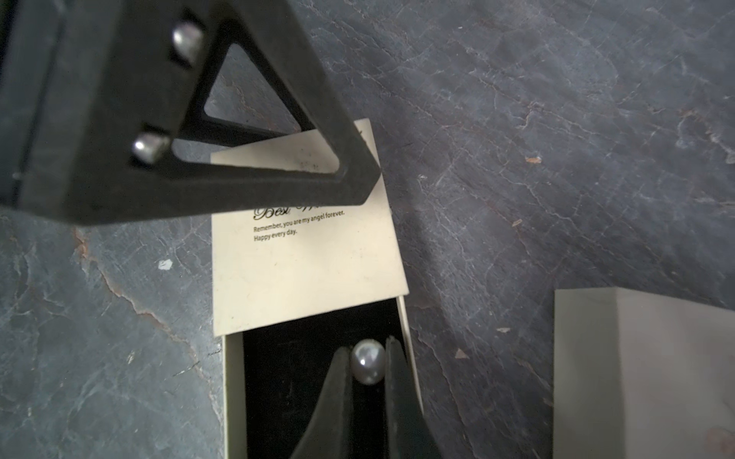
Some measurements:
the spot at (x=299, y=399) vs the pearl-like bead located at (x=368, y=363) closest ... the pearl-like bead located at (x=368, y=363)
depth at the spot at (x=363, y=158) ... 9.3 cm
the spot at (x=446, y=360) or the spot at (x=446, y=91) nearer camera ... the spot at (x=446, y=360)
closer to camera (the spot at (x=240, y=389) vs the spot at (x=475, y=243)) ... the spot at (x=240, y=389)
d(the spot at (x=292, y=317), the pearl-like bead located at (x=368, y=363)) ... 3.6 cm
